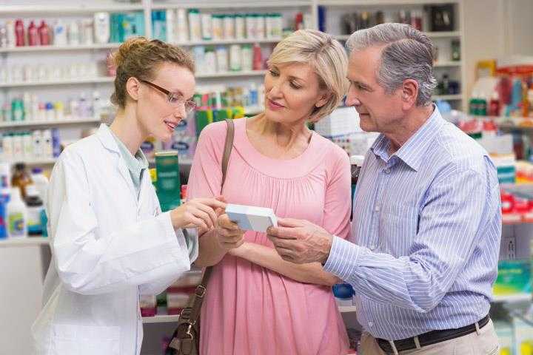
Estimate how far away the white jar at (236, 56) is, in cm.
820.3
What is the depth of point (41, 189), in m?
4.383
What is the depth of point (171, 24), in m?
7.938
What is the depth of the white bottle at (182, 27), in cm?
798.8
